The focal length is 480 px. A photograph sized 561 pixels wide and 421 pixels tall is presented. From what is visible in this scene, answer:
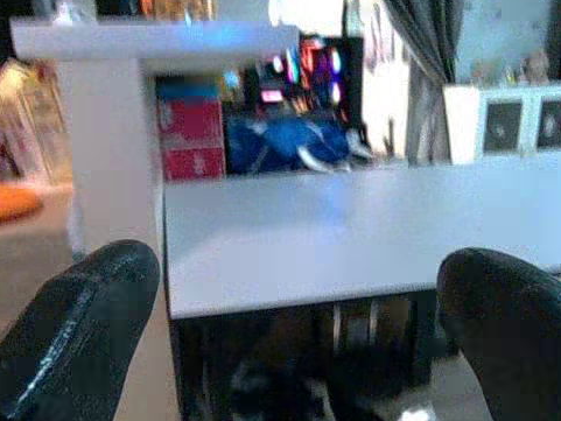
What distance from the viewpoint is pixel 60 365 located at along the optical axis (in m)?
0.060

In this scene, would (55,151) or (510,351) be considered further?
(55,151)

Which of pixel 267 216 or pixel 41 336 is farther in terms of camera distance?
pixel 267 216

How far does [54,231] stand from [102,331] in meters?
0.540

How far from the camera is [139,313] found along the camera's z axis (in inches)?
3.66

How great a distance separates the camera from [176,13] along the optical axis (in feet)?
2.324

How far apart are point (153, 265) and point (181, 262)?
0.574m

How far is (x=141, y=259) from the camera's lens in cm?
9.5

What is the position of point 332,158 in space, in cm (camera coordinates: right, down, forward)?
(15.2, -15.1, 139.5)

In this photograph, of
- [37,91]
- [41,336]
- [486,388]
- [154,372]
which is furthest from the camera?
[37,91]

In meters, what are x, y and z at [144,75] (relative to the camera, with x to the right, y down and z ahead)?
(-0.155, -0.153, 0.540)

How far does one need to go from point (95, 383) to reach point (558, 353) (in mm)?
67

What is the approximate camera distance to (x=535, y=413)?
73 mm

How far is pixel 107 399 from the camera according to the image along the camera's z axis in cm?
7.5

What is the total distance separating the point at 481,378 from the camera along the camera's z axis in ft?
0.297

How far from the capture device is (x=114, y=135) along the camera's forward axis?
545 mm

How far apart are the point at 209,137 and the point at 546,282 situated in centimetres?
116.4

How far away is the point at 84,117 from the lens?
534mm

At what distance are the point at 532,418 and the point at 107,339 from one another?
6.8 centimetres

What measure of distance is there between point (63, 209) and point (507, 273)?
0.611m

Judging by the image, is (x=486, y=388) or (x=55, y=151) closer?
(x=486, y=388)

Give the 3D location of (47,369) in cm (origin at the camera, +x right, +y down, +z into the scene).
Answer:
(-3.0, 2.0, 5.9)

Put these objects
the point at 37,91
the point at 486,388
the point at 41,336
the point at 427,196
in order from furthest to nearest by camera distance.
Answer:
the point at 427,196 → the point at 37,91 → the point at 486,388 → the point at 41,336
